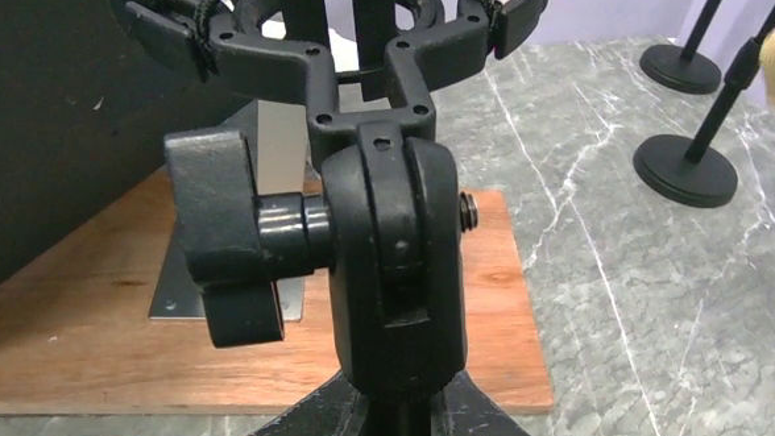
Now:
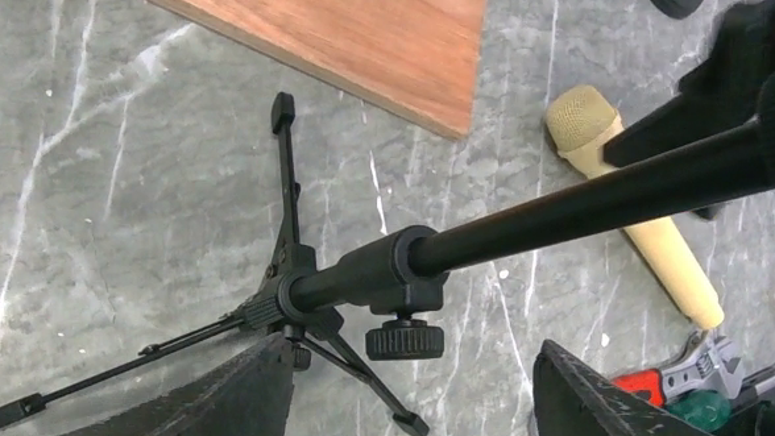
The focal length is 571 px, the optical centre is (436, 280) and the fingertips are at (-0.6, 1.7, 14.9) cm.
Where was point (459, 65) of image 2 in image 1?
[523, 348]
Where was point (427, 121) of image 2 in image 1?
[512, 409]
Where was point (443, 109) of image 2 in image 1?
[522, 393]
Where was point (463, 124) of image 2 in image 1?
[545, 397]
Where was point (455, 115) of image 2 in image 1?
[534, 392]
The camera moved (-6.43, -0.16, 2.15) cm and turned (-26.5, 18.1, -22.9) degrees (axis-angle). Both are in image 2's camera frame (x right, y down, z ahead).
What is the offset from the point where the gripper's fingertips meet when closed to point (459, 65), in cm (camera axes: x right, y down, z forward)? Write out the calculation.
In image 1: (523, 348)
Lens distortion: small
Corrected for the turn = (523, 348) rotated by (26.5, -18.1, 22.9) degrees = (363, 73)
Parallax in x = 363 - 459 = -96 px
Pixels from centre = 363 - 436 = -73 px
Depth = (focal length * move right - pixels from centre * move ahead) / parallax = (571 * (-6.43) - (-73) * 2.15) / (-96) = (-3671.53 - (-156.95)) / (-96) = -3514.58 / (-96) = 36.6 cm
Right of the camera = (x - centre x) * depth / focal length = (459 - 436) * 36.6 / 571 = 1.5 cm
Down from the camera = (y - centre y) * depth / focal length = (65 - 280) * 36.6 / 571 = -13.8 cm
Offset = (right, down, depth) - fingertips = (1.5, -13.8, 36.6) - (-0.6, 1.7, 14.9) = (2.1, -15.5, 21.7) cm
Is that point where the fingertips would close? no
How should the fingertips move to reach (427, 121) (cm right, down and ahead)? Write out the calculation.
In image 1: (512, 409)
Lens distortion: small
Corrected for the turn = (512, 409) rotated by (26.5, -18.1, 22.9) degrees = (328, 127)
Parallax in x = 328 - 427 = -99 px
Pixels from centre = 328 - 436 = -108 px
Depth = (focal length * move right - pixels from centre * move ahead) / parallax = (571 * (-6.43) - (-108) * 2.15) / (-99) = (-3671.53 - (-232.2)) / (-99) = -3439.33 / (-99) = 34.7 cm
Right of the camera = (x - centre x) * depth / focal length = (427 - 436) * 34.7 / 571 = -0.5 cm
Down from the camera = (y - centre y) * depth / focal length = (121 - 280) * 34.7 / 571 = -9.7 cm
Offset = (right, down, depth) - fingertips = (-0.5, -9.7, 34.7) - (-0.6, 1.7, 14.9) = (0.1, -11.4, 19.8) cm
Is that point where the fingertips would close? no
